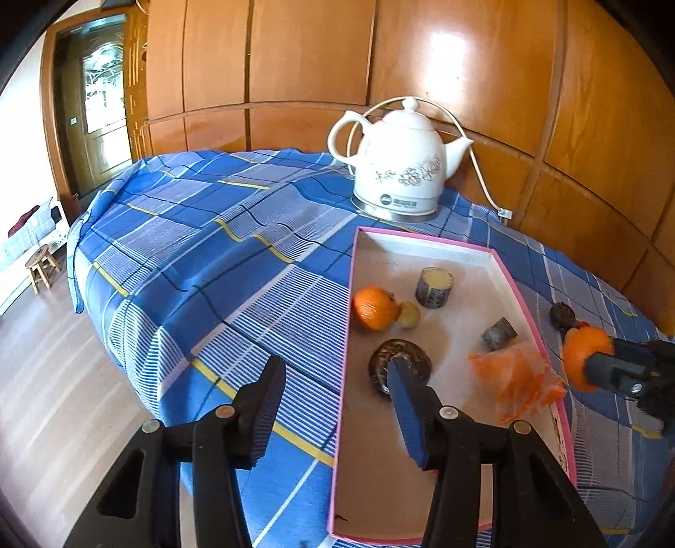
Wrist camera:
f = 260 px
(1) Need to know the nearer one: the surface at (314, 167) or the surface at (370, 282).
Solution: The surface at (370, 282).
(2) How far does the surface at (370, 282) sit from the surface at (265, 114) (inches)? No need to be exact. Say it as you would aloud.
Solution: Twenty-five inches.
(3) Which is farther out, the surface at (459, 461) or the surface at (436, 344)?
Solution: The surface at (436, 344).
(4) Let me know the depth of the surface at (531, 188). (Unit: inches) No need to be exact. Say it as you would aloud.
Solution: Fifteen inches.
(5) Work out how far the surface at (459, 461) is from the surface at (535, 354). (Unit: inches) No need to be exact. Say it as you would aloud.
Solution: Six inches.
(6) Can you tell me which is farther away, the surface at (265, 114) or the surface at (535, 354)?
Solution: The surface at (265, 114).
